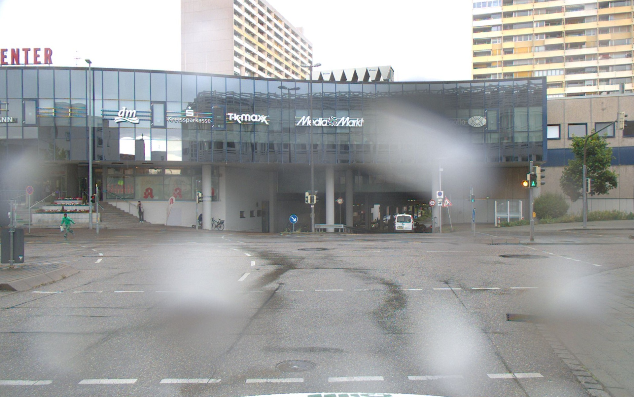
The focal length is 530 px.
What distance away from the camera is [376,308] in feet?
25.8

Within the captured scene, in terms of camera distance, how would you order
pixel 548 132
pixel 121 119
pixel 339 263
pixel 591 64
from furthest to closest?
pixel 548 132, pixel 121 119, pixel 339 263, pixel 591 64

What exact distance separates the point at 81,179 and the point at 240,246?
31594 mm

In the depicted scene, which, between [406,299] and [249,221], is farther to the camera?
[249,221]

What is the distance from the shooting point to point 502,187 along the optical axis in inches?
2121

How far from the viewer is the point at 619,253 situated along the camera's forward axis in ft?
51.7

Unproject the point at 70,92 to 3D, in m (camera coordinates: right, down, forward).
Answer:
(-19.62, -7.60, 41.53)

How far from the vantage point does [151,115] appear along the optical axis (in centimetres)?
4259

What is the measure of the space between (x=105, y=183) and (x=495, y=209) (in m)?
37.4

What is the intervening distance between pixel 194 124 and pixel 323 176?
1926cm

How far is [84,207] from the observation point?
43.0 meters

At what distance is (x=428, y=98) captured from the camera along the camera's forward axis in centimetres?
4755

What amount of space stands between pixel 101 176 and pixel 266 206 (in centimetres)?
1749

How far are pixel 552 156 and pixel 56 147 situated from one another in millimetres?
44802

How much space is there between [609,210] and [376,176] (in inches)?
900

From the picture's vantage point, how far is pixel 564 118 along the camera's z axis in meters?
52.3

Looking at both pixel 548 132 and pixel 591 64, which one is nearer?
pixel 591 64

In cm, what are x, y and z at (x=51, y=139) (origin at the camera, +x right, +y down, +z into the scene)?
(-1959, -386, 3860)

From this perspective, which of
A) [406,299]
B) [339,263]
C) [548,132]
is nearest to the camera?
[406,299]

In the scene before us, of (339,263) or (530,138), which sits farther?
(530,138)

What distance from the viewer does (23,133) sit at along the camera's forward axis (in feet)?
136

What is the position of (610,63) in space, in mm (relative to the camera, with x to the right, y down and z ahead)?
(3564, -1555, 6600)

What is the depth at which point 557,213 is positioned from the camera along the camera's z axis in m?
45.7
